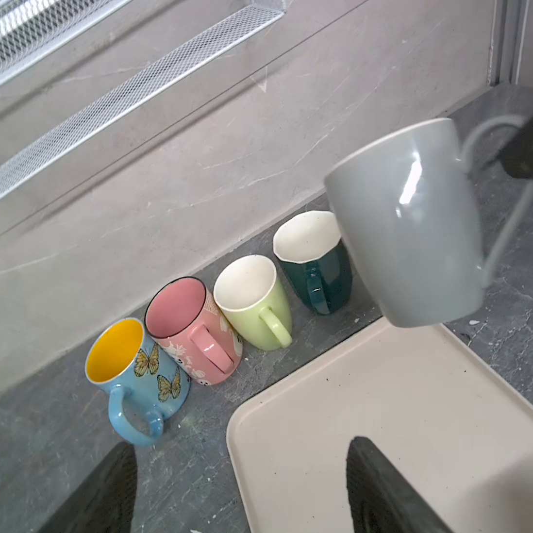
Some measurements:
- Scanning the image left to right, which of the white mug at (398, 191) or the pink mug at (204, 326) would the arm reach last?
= the white mug
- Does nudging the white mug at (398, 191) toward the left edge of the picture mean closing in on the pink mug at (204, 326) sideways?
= yes
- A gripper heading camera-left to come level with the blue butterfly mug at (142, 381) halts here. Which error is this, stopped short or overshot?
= stopped short
